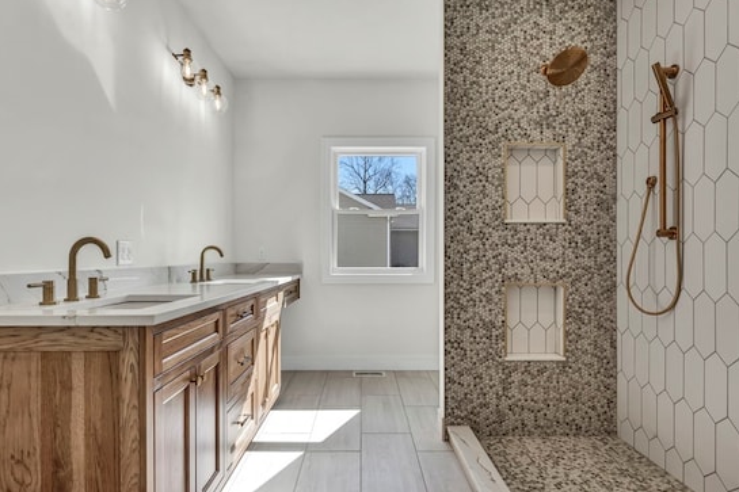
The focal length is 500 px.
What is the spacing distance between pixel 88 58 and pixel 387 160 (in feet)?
8.99

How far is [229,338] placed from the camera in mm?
2193

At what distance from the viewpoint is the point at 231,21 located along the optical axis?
3427 mm

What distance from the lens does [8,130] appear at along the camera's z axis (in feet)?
5.52

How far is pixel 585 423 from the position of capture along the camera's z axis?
2.68 m

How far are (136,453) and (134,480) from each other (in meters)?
0.08

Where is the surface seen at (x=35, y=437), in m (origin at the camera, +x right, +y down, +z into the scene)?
(-0.92, 0.53, 1.35)

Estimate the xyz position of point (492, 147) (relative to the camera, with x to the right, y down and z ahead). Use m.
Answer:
(0.67, -0.54, 2.73)

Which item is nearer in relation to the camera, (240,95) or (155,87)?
(155,87)

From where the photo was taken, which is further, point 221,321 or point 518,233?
point 518,233

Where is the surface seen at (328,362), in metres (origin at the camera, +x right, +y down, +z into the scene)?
(-0.36, 1.04, 4.39)

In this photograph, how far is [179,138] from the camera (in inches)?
123

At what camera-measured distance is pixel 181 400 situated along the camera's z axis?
166 cm

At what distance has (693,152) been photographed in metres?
2.10

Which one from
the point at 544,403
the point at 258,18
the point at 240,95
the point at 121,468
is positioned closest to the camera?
the point at 121,468

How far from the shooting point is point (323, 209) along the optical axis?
174 inches

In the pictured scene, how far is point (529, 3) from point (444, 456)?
2.45 metres

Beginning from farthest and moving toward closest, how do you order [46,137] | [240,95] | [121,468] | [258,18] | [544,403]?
[240,95] → [258,18] → [544,403] → [46,137] → [121,468]

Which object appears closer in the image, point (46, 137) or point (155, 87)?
point (46, 137)

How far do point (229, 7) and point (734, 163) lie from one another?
292 centimetres

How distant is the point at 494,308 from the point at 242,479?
1528mm

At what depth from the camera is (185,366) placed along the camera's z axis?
1666 mm

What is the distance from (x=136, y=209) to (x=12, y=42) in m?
0.99
